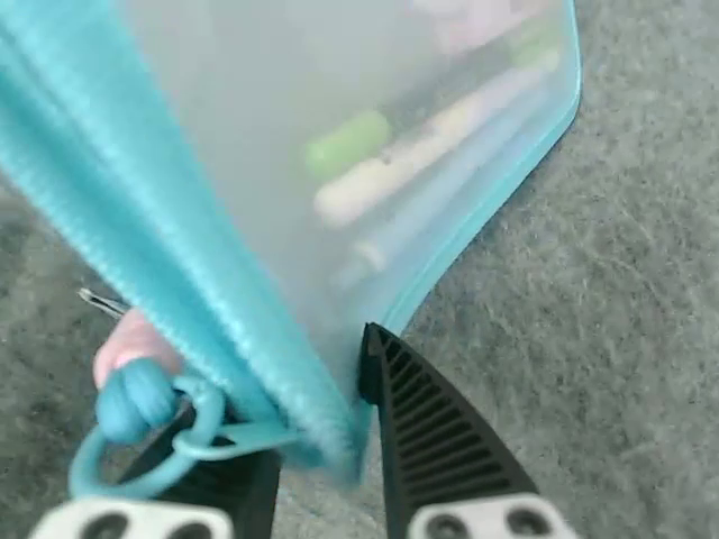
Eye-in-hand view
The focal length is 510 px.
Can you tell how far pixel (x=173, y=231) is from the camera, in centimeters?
7.4 cm

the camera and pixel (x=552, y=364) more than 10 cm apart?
Yes

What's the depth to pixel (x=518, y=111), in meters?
0.203 m

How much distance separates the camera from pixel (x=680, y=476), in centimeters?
21.7 cm

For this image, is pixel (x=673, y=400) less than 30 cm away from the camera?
Yes

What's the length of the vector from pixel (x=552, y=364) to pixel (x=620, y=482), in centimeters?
5.7 cm

